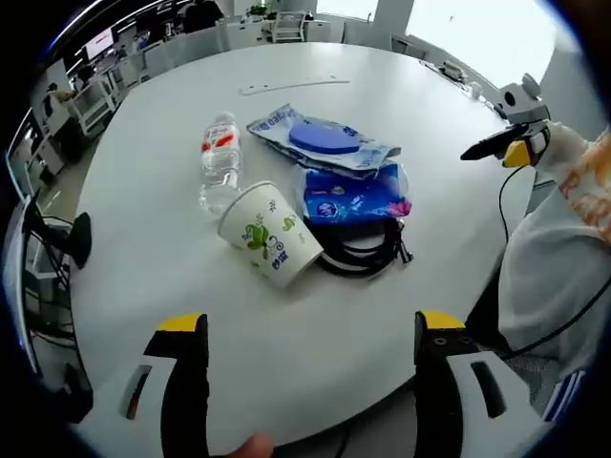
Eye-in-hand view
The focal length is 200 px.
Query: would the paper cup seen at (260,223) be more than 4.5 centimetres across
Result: Yes
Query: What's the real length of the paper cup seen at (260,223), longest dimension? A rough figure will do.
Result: ~8 centimetres
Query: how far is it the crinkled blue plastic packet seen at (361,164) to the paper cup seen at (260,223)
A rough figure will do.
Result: ~13 centimetres
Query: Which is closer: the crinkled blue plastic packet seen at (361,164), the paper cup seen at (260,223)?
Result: The paper cup
